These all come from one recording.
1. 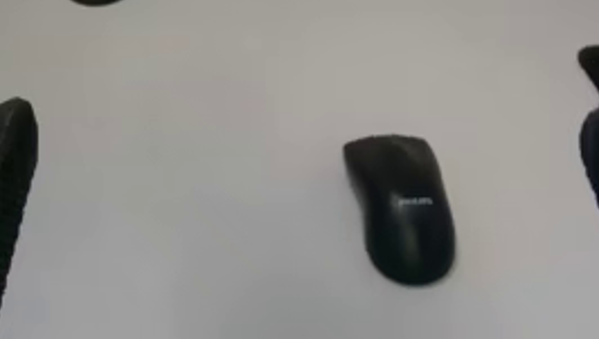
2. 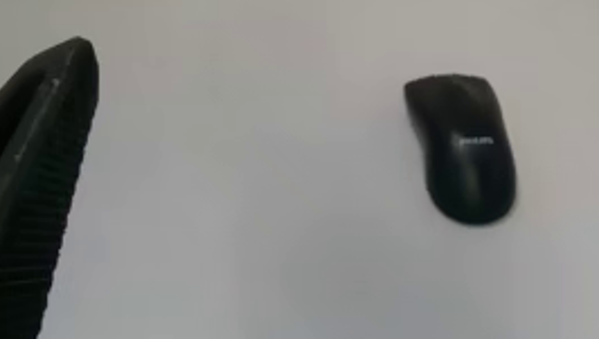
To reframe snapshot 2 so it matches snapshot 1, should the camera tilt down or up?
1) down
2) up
2
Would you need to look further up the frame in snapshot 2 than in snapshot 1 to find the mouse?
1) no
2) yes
2
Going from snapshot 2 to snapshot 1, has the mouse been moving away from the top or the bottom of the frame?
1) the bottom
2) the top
2
